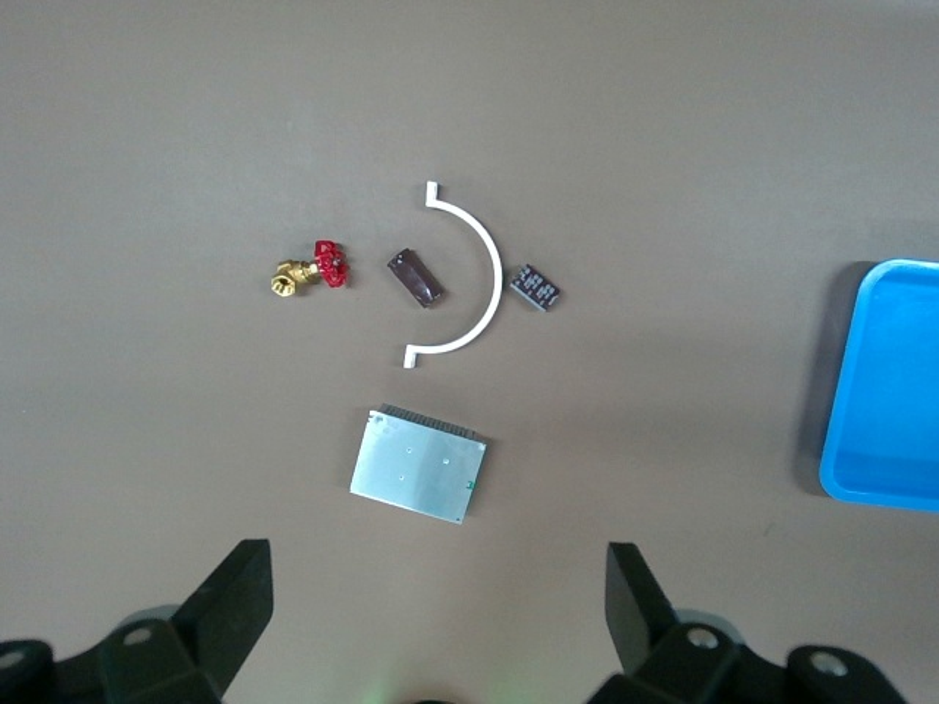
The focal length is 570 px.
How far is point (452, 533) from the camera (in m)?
0.67
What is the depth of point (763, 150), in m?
0.58
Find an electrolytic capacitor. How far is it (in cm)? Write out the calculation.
Position in the image: (415, 277)
Edges: (397, 254), (437, 302)
Span in pixels = sqrt((437 - 397)^2 + (302 - 254)^2) = 62 px
True span ≈ 6.4 cm
Distance from the camera = focal length * true span / span in pixels = 570 * 6.4 / 62 = 58.8 cm
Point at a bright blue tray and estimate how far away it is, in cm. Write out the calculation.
Position in the image: (885, 483)
Edges: (878, 263), (878, 505)
Span in pixels = 505 - 263 = 242 px
True span ≈ 26.1 cm
Distance from the camera = focal length * true span / span in pixels = 570 * 26.1 / 242 = 61.5 cm
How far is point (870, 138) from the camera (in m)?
0.58
